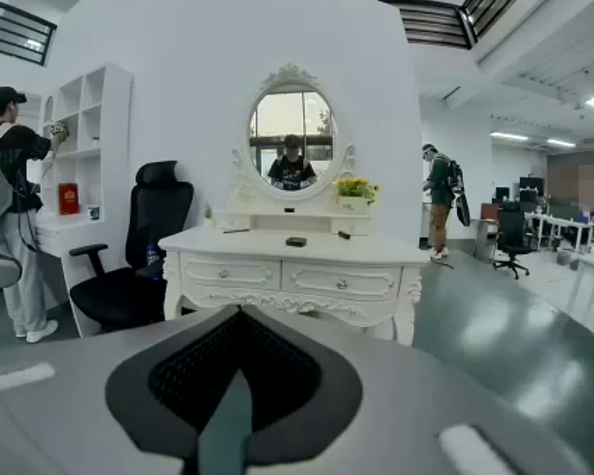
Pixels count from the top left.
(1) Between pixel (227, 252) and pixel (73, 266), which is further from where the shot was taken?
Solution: pixel (73, 266)
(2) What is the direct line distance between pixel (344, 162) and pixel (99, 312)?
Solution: 53.5 in
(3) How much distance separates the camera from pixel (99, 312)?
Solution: 26.9 in
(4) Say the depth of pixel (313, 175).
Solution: 42.2 in
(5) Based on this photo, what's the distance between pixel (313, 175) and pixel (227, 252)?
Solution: 24.3 in
